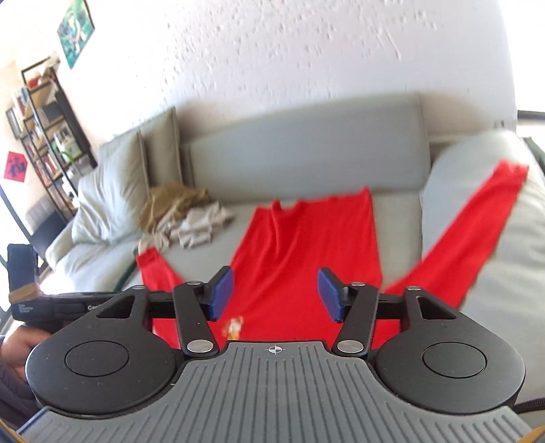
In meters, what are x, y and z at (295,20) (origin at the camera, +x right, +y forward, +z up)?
(0.051, 0.611, 0.600)

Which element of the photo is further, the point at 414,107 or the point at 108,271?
the point at 108,271

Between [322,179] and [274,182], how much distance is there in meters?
0.169

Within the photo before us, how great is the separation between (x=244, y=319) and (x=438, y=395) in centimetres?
46.1

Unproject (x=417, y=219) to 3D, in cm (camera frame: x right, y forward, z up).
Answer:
(32.4, 53.6, -0.7)

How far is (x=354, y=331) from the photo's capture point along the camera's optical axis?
0.215 feet

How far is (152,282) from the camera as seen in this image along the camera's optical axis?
0.656m

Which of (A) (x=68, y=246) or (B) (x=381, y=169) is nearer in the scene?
(B) (x=381, y=169)

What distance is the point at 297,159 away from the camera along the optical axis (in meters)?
0.762

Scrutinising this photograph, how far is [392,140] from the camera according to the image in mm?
606

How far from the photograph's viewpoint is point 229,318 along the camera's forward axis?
0.468 meters

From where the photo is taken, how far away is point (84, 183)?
48.76 inches

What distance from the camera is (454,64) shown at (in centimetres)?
49.8

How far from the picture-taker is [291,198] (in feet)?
2.647

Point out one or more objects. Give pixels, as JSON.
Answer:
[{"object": "bookshelf", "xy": [44, 136]}]

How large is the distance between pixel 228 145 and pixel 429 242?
0.727 meters

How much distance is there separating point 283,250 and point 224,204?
43.7cm

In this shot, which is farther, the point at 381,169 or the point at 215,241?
the point at 215,241
